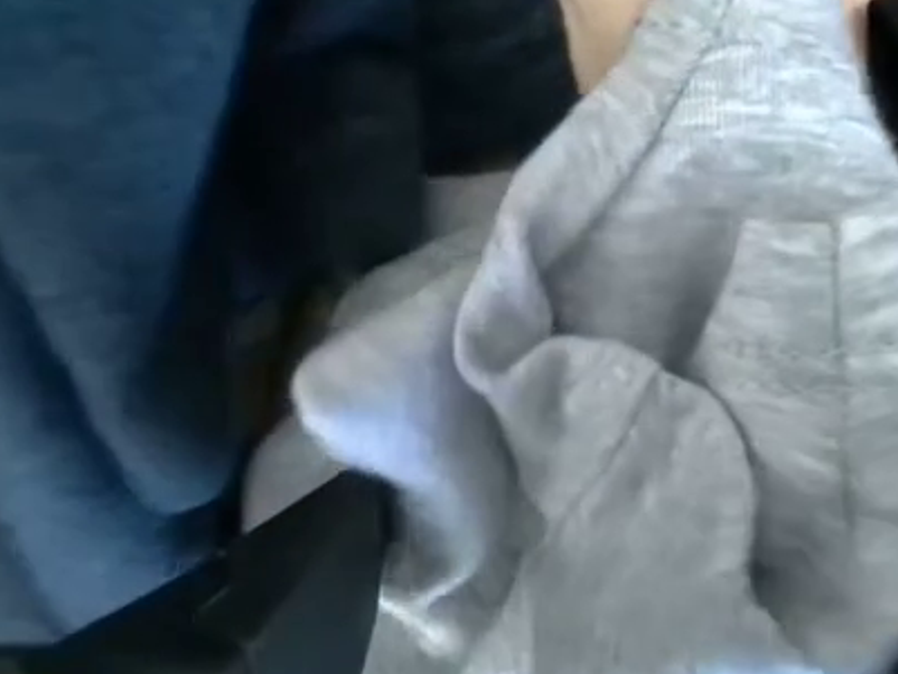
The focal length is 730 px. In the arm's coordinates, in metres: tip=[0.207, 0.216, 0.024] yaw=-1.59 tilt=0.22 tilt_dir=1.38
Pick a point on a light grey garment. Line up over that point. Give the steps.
Light grey garment: at (661, 419)
Going straight down, the gripper lands at: (551, 497)
Gap right in the picture ≈ 0.015 m
Gap up in the picture ≈ 0.022 m
Picture right, in the arm's axes = (cos(yaw), sin(yaw)) = (cos(-1.59), sin(-1.59)) = (-0.019, -1.000)
Picture up, in the arm's axes = (-sin(yaw), cos(yaw)) = (1.000, -0.019)
Move = gap right × picture right + gap up × picture up = 0.015 × (-0.019, -1.000) + 0.022 × (1.000, -0.019) = (0.022, -0.015) m
New position = tip + move = (0.207, 0.216) + (0.022, -0.015) = (0.229, 0.201) m
Length of the move = √(0.022² + (-0.015)²) = 0.027 m
Already lined up (within 0.02 m)? 0.027 ≥ 0.02, so no
